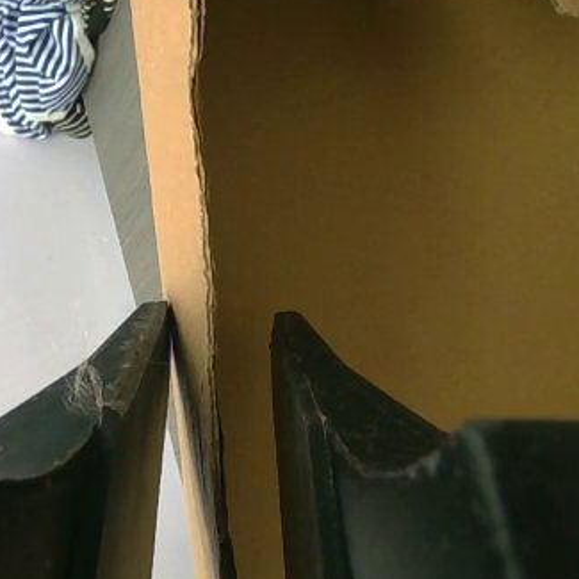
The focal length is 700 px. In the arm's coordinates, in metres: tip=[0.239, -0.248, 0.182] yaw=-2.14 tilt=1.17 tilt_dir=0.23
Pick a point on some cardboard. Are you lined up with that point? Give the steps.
Cardboard: pixel (526, 205)
Spot straight below the gripper: (338, 293)
Error right in the image ~ 0.009 m
Error up in the image ~ 0.019 m
Image right, in the arm's axes = (cos(yaw), sin(yaw)) = (cos(-2.14), sin(-2.14)) = (-0.539, -0.842)
Image up, in the arm's axes = (-sin(yaw), cos(yaw)) = (0.842, -0.539)
Move = error right * image right + error up * image up = 0.009 * (-0.539, -0.842) + 0.019 * (0.842, -0.539) = (0.011, -0.018) m
New position = tip + move = (0.239, -0.248) + (0.011, -0.018) = (0.250, -0.266) m
Length of the move = sqrt(0.011**2 + (-0.018)**2) = 0.021 m
Lined up (within 0.02 m)? 0.021 >= 0.02, so no
